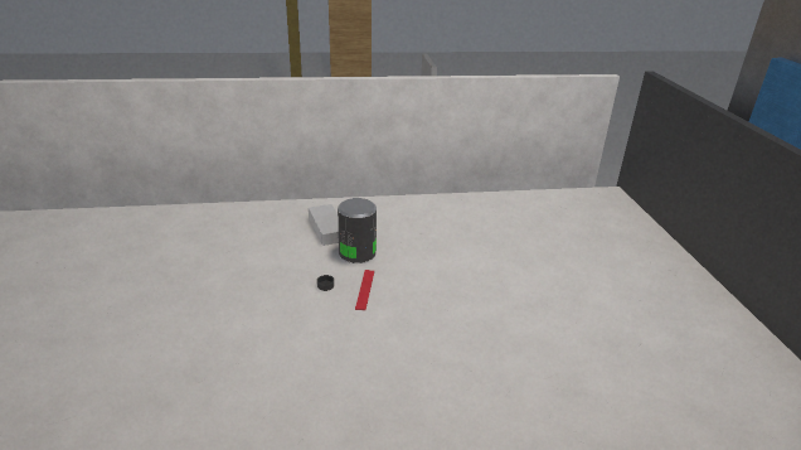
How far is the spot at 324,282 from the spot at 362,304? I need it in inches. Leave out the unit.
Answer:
3.7
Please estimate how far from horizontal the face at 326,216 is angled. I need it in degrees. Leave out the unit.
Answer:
0
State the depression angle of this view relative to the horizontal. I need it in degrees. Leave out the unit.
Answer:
31
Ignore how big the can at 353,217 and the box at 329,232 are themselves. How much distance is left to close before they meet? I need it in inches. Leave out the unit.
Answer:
0.6
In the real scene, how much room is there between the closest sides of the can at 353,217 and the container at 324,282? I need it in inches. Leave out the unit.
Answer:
2.6
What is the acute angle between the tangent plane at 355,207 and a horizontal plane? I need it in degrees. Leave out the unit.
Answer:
0
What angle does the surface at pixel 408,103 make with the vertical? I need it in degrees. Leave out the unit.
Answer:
0
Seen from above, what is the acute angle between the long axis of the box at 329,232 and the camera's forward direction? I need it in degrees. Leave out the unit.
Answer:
23
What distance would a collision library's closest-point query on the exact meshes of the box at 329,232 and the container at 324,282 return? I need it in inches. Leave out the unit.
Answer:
4.7
